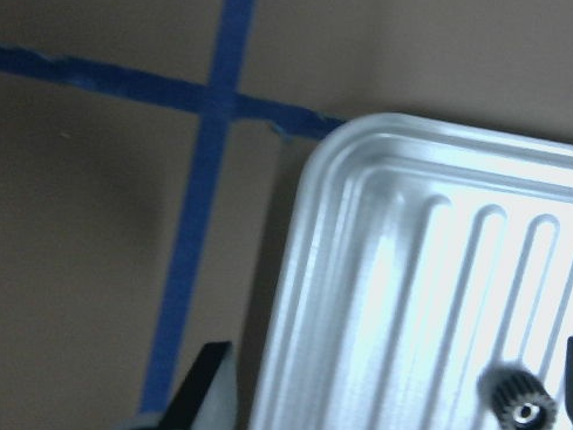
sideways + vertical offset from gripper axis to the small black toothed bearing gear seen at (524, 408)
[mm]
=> Right: 52 mm and down: 43 mm.
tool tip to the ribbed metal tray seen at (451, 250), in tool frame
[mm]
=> Right: 22 mm, up: 20 mm and forward: 36 mm.
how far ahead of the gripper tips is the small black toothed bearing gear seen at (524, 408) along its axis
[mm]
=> About 41 mm.
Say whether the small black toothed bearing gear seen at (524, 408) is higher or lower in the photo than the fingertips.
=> Lower.
